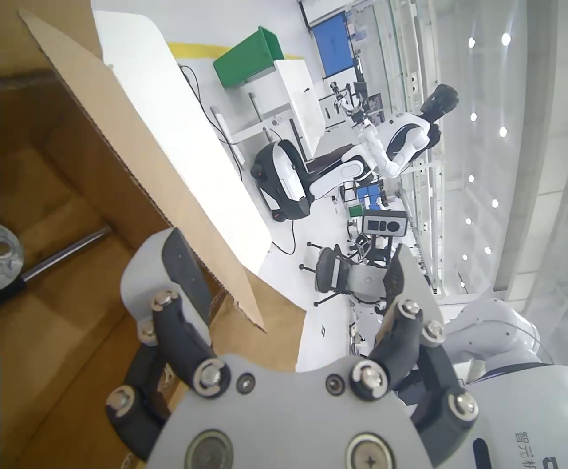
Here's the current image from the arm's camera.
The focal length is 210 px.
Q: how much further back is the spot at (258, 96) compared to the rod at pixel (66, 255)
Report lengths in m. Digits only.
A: 1.92
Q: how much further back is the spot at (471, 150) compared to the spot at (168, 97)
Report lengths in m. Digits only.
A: 4.67
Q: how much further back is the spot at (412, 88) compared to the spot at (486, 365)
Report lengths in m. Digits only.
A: 4.63
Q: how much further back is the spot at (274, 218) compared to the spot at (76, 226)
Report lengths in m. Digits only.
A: 1.81
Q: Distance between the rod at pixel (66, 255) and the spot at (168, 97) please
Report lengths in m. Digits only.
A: 0.34
